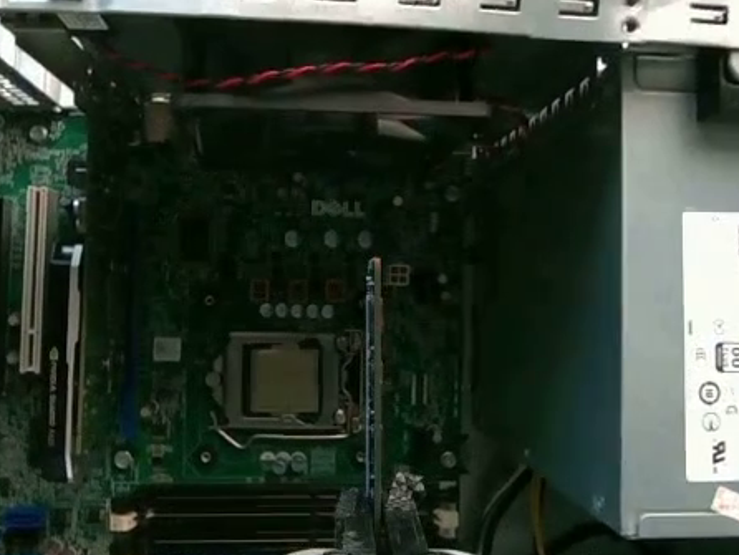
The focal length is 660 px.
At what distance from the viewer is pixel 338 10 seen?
168 mm

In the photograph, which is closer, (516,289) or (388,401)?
(516,289)

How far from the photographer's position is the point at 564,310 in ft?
0.767

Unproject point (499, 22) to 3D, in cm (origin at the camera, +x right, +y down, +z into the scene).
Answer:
(3.5, -6.8, 17.5)

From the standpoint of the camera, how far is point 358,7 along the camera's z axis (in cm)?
16.9

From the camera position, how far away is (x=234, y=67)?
18.1cm

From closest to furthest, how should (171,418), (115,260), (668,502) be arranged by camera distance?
(668,502), (115,260), (171,418)

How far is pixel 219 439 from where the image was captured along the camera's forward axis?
0.315 meters

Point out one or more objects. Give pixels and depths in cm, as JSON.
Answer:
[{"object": "processor socket", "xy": [284, 381], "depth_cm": 31.4}, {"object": "power supply", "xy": [668, 335], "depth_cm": 19.5}]

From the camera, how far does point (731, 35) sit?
7.26 inches

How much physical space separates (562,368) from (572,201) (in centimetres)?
5.8

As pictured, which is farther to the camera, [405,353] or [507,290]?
[405,353]

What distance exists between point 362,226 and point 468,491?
145 mm

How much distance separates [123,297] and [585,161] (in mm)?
199

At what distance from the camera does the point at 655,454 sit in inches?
7.62

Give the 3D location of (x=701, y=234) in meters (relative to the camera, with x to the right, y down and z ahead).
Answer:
(0.097, -0.013, 0.196)

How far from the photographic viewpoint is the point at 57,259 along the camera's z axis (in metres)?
0.243

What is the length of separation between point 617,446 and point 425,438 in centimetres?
14.4
